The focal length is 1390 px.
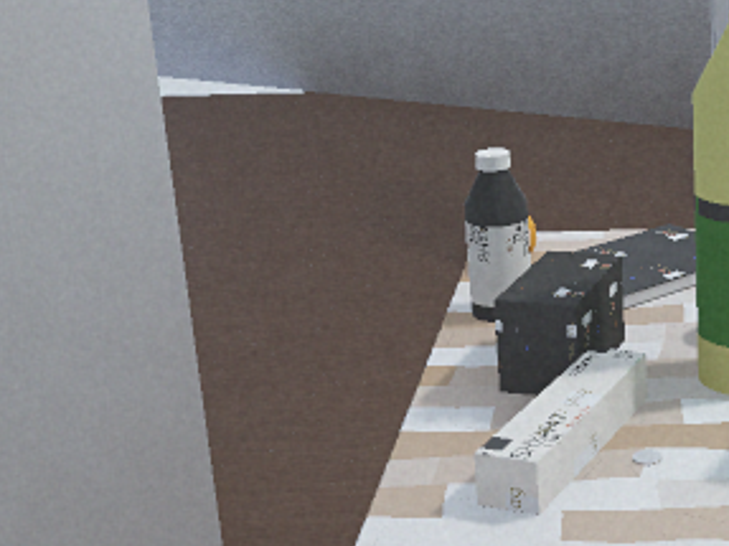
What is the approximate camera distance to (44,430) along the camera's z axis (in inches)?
49.91

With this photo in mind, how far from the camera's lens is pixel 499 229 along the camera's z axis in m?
1.232

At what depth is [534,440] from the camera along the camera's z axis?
3.057 ft

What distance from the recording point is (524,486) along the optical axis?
0.912m

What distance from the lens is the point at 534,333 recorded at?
108.0 cm

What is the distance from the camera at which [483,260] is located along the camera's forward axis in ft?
4.087
